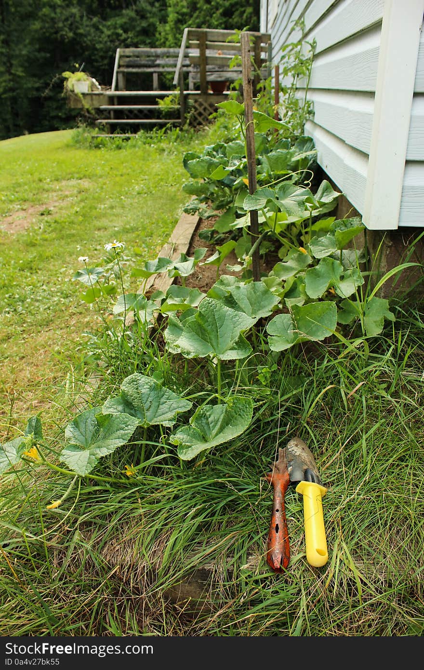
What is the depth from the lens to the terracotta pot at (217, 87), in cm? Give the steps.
Opposite edges: (208, 85), (228, 85)
Physical size across the view ≈ 36.0 cm
Size in pixels = 228 - 208 = 20 px
Focal length ≈ 470 px
Depth = focal length × physical size / size in pixels = 470 × 36.0 / 20 = 846.0 cm
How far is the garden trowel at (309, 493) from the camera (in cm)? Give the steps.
Opposite edges: (295, 437), (323, 566)
Physical size across the view ≈ 34.0 cm
Size in pixels = √((323 - 295)² + (566 - 437)²) = 132 px
Depth = focal length × physical size / size in pixels = 470 × 34.0 / 132 = 121.1 cm
